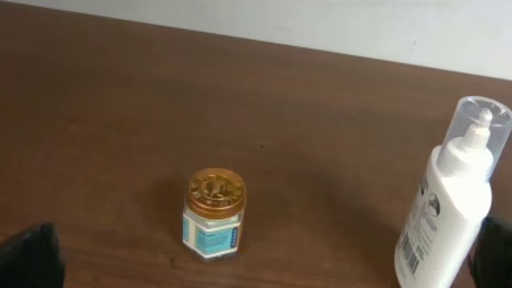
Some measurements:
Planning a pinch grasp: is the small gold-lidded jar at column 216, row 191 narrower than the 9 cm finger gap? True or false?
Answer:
true
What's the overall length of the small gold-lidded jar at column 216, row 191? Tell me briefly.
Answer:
Estimated 6.0 cm.
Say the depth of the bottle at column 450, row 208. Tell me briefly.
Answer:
23.1 cm or so.
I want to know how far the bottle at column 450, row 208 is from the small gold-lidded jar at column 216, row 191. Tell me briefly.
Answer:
Best guess: 14.1 cm.
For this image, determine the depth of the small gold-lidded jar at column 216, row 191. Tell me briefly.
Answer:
Somewhere near 27.8 cm.
